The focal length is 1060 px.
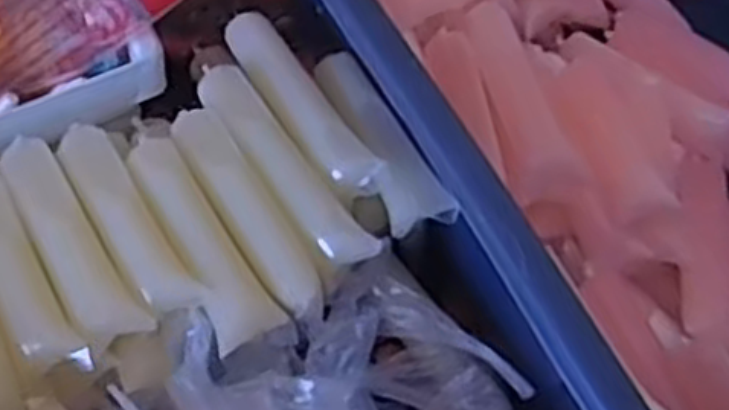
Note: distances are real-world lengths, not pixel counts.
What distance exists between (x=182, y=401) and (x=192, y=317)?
3.6cm

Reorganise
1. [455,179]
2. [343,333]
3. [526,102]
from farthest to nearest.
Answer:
[526,102], [343,333], [455,179]

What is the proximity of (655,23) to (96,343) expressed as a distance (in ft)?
1.27

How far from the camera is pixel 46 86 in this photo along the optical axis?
1.711 feet

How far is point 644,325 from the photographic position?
52.1 centimetres

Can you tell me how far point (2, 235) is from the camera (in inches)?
18.15

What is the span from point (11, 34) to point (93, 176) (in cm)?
9.8

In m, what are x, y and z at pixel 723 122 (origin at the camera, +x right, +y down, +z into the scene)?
(0.190, -0.044, 0.563)

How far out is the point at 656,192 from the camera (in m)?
0.53

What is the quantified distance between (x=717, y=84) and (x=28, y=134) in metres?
0.39

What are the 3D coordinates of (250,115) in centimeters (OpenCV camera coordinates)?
(-5.5, -4.4, 51.3)

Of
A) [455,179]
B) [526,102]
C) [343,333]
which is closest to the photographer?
[455,179]

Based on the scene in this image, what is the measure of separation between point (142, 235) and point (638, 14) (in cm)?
34.1

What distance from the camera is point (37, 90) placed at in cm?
52.1

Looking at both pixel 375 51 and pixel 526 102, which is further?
pixel 526 102

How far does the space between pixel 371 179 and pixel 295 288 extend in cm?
6.8

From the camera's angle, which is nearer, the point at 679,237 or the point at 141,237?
the point at 141,237

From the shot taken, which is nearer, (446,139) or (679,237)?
(446,139)

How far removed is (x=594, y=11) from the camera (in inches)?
25.06

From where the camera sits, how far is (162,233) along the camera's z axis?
472mm

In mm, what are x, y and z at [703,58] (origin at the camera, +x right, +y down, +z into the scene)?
(198, -86, 619)

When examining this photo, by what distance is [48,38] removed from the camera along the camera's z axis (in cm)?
51.7

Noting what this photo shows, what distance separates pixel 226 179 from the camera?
49.1 centimetres
